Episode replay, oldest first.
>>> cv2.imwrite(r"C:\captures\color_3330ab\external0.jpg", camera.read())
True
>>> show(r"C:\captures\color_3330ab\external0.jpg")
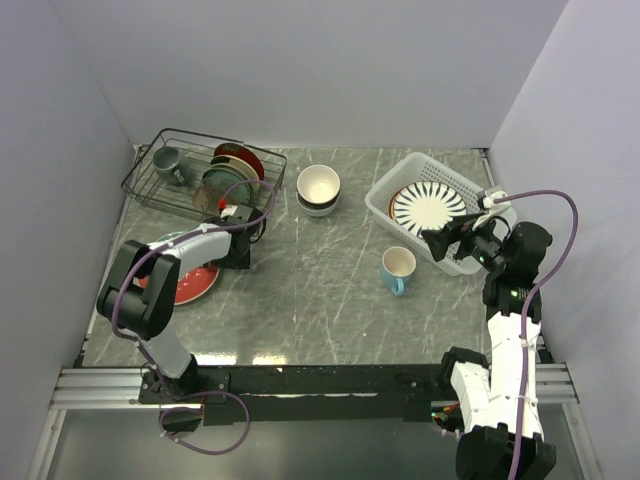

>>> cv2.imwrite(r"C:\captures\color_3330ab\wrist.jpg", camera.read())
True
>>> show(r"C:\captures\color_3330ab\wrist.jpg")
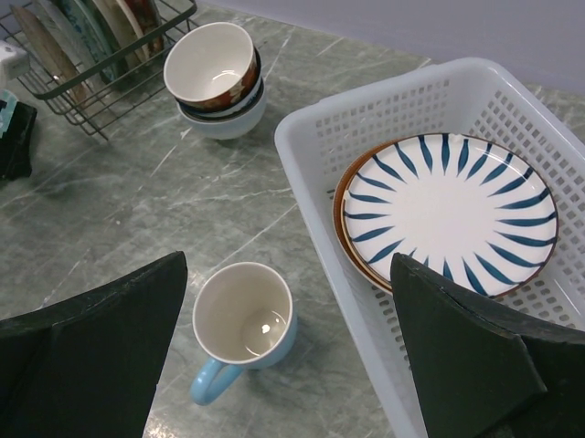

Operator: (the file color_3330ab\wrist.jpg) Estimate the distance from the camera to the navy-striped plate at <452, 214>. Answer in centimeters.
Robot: About 37 centimeters
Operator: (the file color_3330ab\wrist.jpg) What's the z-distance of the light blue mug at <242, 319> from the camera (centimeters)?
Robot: About 37 centimeters
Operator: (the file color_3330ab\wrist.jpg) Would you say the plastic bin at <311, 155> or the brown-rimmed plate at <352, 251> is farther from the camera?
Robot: The plastic bin
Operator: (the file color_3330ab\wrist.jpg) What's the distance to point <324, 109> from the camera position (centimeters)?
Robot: About 39 centimeters
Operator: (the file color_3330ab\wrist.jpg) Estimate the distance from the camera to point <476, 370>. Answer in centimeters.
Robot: About 8 centimeters
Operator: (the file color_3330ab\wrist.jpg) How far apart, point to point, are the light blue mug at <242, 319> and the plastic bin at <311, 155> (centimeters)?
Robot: About 19 centimeters
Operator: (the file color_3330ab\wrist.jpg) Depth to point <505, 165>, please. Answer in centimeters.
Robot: About 38 centimeters
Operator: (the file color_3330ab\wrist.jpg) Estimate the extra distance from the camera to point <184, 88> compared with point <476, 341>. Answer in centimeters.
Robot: About 36 centimeters
